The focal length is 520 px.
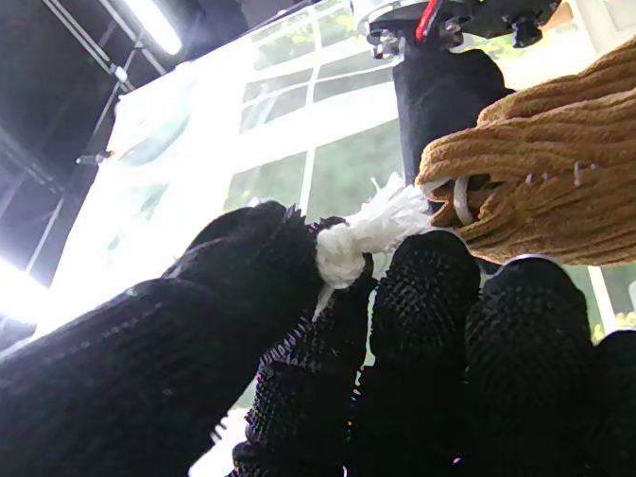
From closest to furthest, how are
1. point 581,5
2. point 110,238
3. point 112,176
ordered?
1. point 581,5
2. point 110,238
3. point 112,176

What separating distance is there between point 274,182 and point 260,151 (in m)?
0.103

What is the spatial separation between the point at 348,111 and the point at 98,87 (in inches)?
115.11

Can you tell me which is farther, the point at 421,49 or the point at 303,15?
the point at 303,15

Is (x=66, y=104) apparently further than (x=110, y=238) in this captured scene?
Yes

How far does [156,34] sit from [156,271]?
3.280 meters

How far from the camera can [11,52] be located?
2995 mm

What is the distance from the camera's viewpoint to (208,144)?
1.043 metres

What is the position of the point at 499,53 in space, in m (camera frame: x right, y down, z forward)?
(0.305, -0.308, 0.872)

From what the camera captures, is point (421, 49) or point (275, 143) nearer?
point (421, 49)

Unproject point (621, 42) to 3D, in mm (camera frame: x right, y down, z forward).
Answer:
(455, -293, 765)

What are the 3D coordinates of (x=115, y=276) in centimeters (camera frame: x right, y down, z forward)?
(-33.8, 6.6, 90.0)

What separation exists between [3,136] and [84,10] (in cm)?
127.7

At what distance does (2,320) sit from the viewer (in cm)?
222.9

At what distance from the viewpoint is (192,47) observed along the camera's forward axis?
404.1 centimetres

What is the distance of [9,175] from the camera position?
2661mm

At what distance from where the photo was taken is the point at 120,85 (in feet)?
11.569

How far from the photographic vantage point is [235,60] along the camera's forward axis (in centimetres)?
123.7

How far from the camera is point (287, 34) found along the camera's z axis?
3.952ft

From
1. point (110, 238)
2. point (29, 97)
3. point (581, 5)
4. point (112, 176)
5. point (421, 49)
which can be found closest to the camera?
point (421, 49)

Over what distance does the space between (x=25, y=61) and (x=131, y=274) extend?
2.701 meters

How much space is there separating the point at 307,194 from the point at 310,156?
3.56 inches

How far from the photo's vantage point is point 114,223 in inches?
39.82
